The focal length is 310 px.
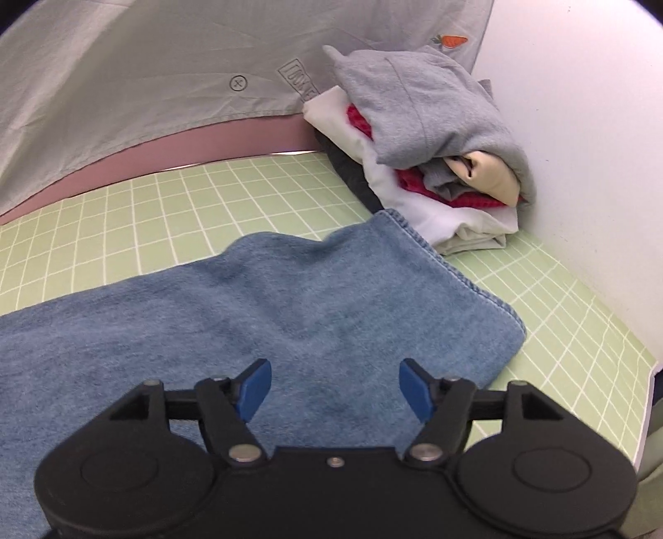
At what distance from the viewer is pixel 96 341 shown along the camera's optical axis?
180 millimetres

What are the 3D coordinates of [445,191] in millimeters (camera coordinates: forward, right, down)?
(339, 126, -114)

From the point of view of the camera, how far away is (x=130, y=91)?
292 millimetres

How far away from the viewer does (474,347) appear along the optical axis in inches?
9.59

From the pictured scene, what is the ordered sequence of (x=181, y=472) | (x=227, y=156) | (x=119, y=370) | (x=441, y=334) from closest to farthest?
(x=181, y=472)
(x=119, y=370)
(x=441, y=334)
(x=227, y=156)

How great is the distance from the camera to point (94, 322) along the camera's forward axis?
0.191 metres

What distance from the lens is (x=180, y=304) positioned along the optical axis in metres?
0.227

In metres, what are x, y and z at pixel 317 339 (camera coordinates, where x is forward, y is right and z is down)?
(0.234, -0.017, 0.040)

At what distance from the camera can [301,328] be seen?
0.787ft

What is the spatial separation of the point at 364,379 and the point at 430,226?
0.189 metres

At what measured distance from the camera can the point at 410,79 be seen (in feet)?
0.973

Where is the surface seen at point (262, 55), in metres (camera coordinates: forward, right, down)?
(0.369, -0.119, -0.360)

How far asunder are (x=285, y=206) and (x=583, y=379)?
42.4 centimetres

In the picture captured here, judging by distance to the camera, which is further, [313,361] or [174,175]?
[174,175]

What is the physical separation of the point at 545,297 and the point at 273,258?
1.176 ft

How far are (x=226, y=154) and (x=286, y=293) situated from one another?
1.015 ft

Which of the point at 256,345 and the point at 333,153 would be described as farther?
the point at 333,153

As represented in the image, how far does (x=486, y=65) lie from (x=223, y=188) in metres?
0.530

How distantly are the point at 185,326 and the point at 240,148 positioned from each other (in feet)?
1.137

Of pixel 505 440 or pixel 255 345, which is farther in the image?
pixel 255 345

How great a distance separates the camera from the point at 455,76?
341 millimetres

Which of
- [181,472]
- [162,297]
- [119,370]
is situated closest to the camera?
[181,472]

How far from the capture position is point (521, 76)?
38.4cm
